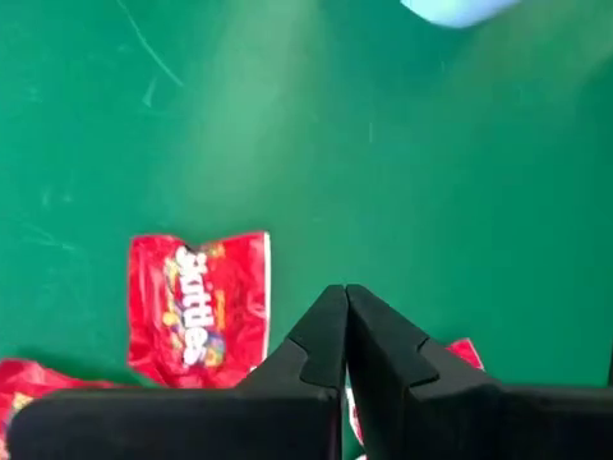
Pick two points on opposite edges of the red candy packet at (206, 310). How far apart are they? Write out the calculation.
Real size ≈ 6.9 cm
Edges: (129, 310), (268, 310)
Size in pixels = 268 - 129 = 139 px
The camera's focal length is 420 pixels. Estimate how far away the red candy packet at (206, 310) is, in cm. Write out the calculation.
Distance from the camera = focal length * real size / size in pixels = 420 * 6.9 / 139 = 20.8 cm
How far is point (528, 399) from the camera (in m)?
0.035
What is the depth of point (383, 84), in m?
0.252
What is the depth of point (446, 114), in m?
0.264
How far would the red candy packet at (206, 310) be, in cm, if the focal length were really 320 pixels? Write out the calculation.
Distance from the camera = focal length * real size / size in pixels = 320 * 6.9 / 139 = 15.9 cm
